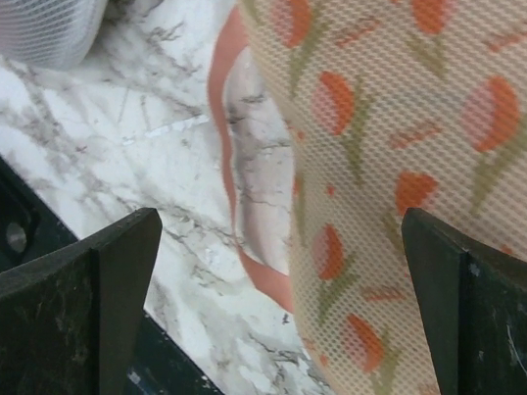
How far away does the pink strap located at <269, 281> sit from the point where this was shot?
Answer: 0.280 m
Operator check: the pink strap located at <269, 281> left or right of TCP?
Answer: left
